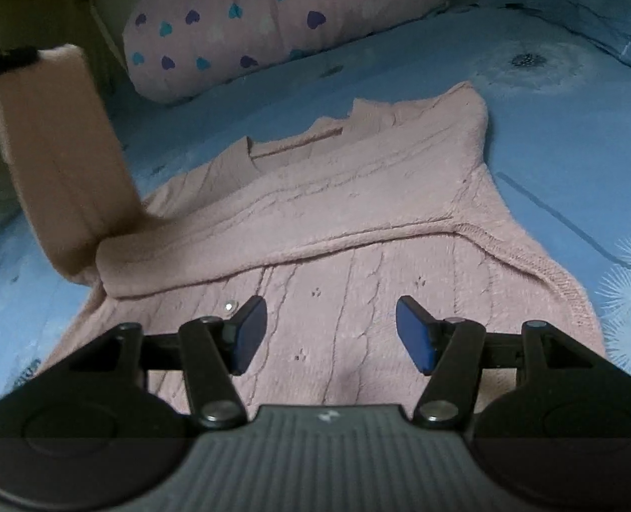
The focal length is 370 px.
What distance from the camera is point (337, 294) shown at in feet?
0.779

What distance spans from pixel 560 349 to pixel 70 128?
1.235 ft

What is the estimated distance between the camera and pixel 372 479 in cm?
4.5

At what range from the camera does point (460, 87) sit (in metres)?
0.325

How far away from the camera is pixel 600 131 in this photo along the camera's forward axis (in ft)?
0.762

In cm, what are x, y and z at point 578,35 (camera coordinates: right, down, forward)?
(37.3, -30.3, 35.8)

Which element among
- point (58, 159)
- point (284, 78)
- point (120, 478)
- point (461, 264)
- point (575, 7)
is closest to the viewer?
point (120, 478)

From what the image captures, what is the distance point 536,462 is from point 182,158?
610mm

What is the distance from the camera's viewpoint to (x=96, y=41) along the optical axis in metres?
1.232

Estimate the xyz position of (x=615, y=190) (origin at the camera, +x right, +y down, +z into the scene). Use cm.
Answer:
(20.7, -3.9, 19.2)

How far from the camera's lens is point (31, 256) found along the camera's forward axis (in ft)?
1.947

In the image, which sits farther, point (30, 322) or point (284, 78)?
point (284, 78)

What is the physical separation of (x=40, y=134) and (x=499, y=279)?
14.75 inches

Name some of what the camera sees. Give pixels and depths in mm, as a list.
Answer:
- blue bedsheet (576,116): 259 mm
- small pink knit cardigan (325,216): 282 mm

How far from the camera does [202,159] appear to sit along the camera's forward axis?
52.1 cm

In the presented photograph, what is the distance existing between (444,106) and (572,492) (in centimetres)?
35.3

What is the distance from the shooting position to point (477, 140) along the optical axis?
264 millimetres

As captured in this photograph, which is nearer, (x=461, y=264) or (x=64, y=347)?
(x=461, y=264)
